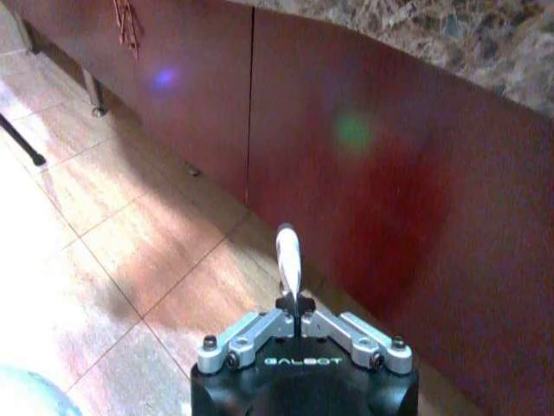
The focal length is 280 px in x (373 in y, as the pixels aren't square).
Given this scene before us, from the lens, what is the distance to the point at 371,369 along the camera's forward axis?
119 millimetres

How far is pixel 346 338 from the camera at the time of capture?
13.1 cm

